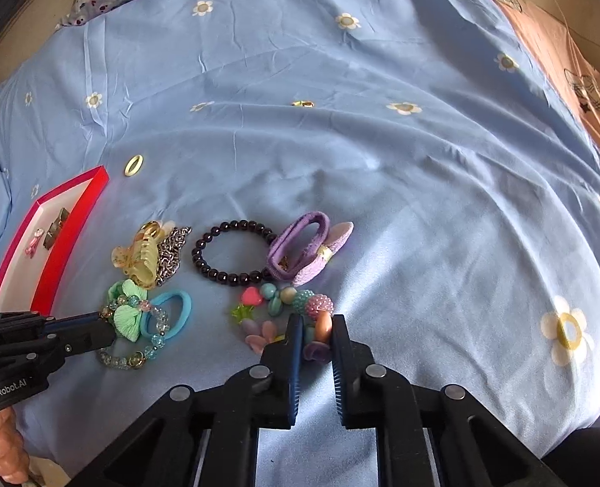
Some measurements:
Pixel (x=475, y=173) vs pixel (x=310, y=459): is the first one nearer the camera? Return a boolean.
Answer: False
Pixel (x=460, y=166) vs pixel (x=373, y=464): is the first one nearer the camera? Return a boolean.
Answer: False
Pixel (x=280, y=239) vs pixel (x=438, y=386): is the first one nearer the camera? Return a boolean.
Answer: False
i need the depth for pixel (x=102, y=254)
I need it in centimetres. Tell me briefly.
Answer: About 20.4 cm from the camera.
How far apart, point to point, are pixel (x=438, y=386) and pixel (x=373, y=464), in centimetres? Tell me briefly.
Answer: ~4.7 cm
